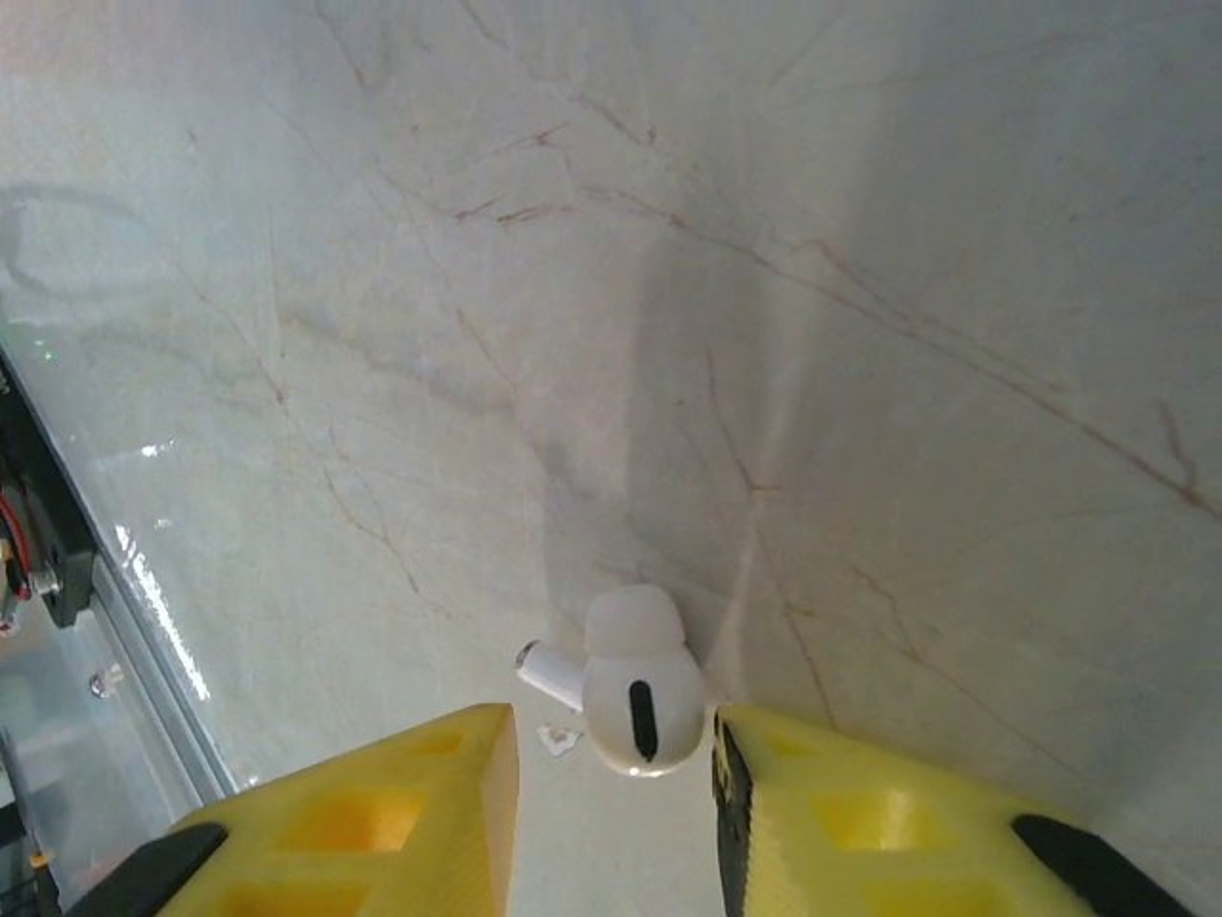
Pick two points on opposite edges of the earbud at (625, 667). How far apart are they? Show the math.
Physical span ~ 2.0 cm
Opposite edges: (586, 628), (698, 740)
Apparent span = sqrt((698 - 586)**2 + (740 - 628)**2) = 158 px
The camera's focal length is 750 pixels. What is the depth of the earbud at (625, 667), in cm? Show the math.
Depth = focal length * physical span / apparent span = 750 * 2.0 / 158 = 9.5 cm
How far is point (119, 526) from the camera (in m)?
0.255
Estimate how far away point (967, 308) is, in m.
0.066
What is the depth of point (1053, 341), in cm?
6.2
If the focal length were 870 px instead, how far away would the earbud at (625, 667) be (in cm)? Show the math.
Depth = focal length * physical span / apparent span = 870 * 2.0 / 158 = 11.0 cm
